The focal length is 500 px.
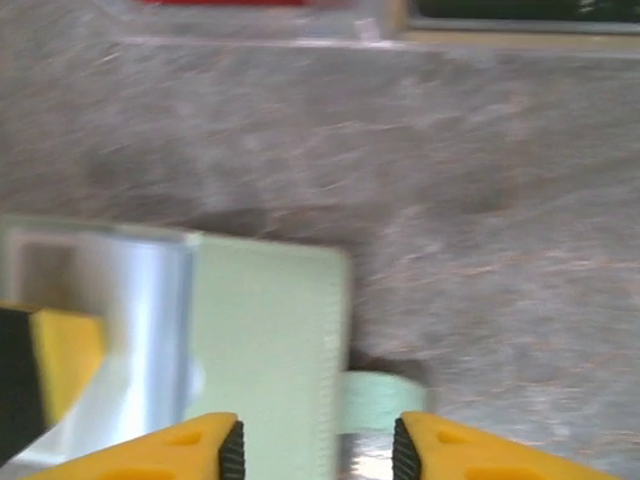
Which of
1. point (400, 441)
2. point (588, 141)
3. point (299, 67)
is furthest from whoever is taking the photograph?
point (299, 67)

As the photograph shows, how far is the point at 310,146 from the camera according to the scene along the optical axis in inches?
6.84

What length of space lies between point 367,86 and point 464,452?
126 millimetres

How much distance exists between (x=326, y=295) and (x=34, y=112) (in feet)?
0.47

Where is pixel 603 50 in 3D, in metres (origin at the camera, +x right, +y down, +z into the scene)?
(0.085, -0.057, 0.148)

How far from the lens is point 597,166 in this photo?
151 millimetres

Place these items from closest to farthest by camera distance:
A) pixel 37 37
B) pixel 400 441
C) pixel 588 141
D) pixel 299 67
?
pixel 400 441 → pixel 588 141 → pixel 299 67 → pixel 37 37

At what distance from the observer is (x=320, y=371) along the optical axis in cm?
16.6

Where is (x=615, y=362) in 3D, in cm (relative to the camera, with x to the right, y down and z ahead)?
(9.2, 3.8, 15.3)

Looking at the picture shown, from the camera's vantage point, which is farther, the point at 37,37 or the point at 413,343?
the point at 37,37

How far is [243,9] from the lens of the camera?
0.18m

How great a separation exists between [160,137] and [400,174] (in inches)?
3.62

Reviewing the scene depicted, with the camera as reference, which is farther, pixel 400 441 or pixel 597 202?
pixel 597 202

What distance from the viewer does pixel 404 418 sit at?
8.6cm

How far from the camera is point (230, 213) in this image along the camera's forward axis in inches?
7.21

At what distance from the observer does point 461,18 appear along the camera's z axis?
0.15 m

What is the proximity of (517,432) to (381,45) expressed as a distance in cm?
13.5

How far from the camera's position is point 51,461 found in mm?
197

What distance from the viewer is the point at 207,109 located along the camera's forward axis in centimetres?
18.3

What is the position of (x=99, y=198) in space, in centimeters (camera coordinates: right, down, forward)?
(-8.8, -1.6, 19.8)

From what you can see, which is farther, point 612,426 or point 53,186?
point 53,186

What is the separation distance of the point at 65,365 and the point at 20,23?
5.64 inches

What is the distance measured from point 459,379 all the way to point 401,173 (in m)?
0.07
